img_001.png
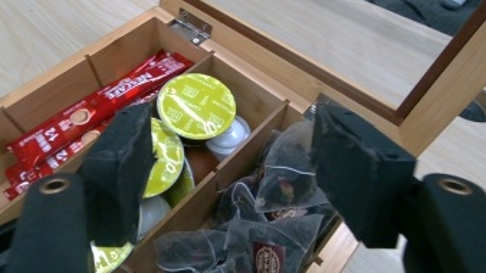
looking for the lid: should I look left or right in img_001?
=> right
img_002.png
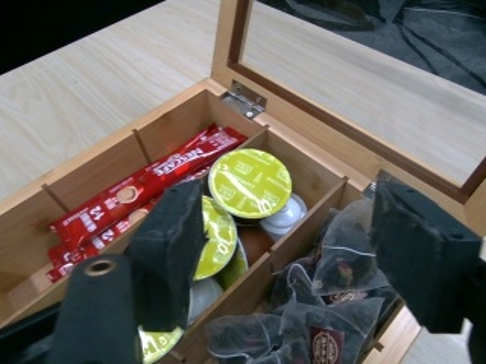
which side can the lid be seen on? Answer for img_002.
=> right
